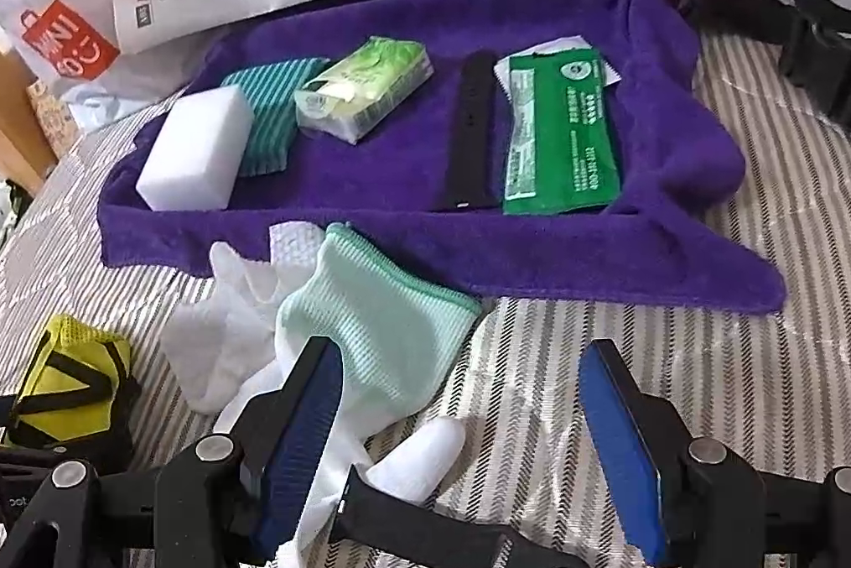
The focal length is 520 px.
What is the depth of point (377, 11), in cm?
35.7
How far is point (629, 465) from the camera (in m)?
0.080
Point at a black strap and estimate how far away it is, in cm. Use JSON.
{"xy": [848, 83], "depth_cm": 21.0}
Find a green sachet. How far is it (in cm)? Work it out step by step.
Location: (559, 158)
Edges: (511, 137), (606, 127)
Size in pixels = sqrt((606 - 511)**2 + (137 - 127)**2) = 96 px
Physical size ~ 4.9 cm
Depth = focal length * physical size / size in pixels = 520 * 4.9 / 96 = 26.5 cm
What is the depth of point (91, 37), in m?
0.356
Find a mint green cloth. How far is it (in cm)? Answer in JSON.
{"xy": [271, 83], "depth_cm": 34.4}
